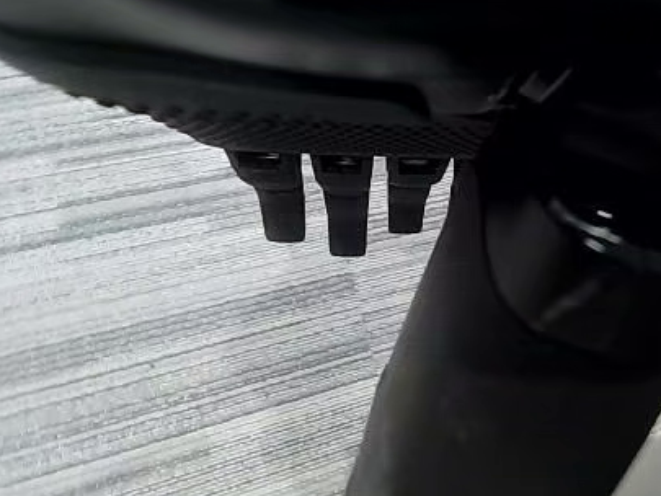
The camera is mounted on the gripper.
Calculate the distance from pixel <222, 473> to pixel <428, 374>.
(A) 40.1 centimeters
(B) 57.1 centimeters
B

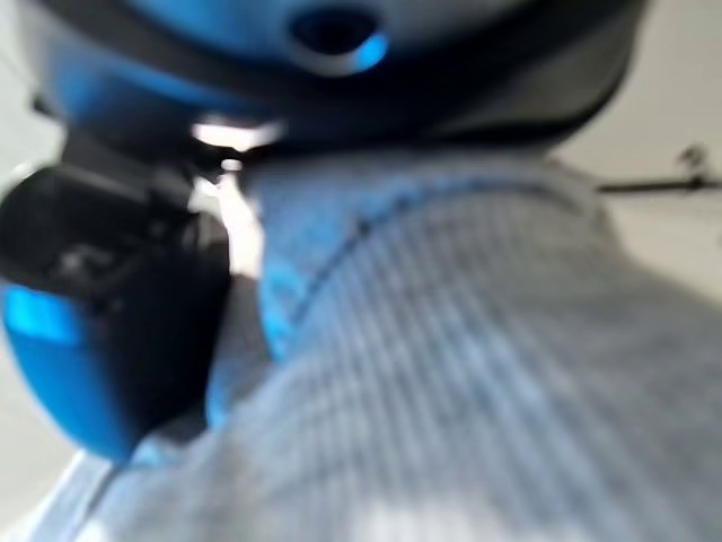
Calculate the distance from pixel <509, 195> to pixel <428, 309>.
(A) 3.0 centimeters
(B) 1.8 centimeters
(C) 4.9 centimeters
A

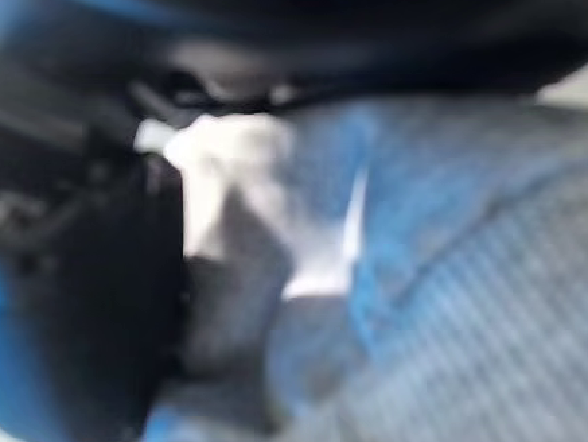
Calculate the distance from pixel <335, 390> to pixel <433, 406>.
2.0 centimeters

